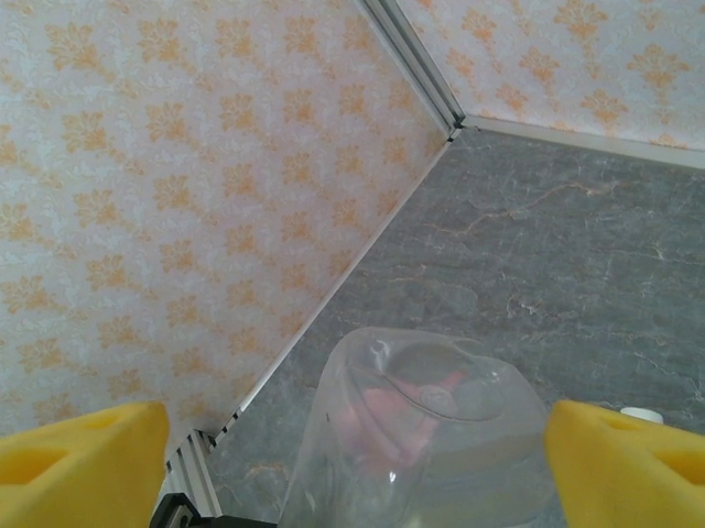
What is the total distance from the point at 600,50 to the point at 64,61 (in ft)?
1.952

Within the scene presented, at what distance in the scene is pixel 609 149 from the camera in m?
0.548

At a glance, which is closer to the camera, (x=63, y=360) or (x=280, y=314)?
(x=63, y=360)

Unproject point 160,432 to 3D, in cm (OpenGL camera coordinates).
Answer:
(-4.2, -3.7, -9.1)

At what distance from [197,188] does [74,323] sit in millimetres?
252

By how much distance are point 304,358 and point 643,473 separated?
0.638 metres

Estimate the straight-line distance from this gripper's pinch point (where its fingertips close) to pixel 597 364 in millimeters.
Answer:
409

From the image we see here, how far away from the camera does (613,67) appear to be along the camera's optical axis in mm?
471

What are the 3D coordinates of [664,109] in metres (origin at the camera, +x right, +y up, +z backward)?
(0.340, 0.167, -0.471)

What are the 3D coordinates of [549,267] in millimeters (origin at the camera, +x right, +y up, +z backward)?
(225, -9, -503)

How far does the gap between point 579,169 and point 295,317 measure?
51.0cm

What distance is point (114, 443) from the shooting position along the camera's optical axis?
7.4 cm

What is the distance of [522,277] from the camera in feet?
1.697

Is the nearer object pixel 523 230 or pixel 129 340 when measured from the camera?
pixel 523 230

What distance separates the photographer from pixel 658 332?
1.320ft

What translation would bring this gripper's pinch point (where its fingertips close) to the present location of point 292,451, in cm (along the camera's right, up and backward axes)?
(-9.0, -23.2, -50.5)

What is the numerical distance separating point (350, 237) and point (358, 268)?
9.3 cm

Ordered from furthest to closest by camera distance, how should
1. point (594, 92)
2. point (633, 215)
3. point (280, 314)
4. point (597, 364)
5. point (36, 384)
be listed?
point (280, 314) > point (36, 384) > point (594, 92) > point (633, 215) > point (597, 364)

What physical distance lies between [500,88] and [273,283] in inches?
18.56

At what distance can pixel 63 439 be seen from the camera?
0.072 meters

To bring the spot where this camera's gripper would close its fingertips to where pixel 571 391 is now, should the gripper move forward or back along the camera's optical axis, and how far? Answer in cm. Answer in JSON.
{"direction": "forward", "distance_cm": 32.9}

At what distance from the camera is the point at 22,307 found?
1.801ft

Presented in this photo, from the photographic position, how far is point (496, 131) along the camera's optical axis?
681 millimetres

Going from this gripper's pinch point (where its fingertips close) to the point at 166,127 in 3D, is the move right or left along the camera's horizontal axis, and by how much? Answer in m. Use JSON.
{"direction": "left", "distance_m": 0.249}

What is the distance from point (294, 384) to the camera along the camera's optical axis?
66.3cm

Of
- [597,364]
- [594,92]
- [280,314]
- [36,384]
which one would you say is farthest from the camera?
[280,314]

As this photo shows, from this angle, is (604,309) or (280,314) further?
(280,314)
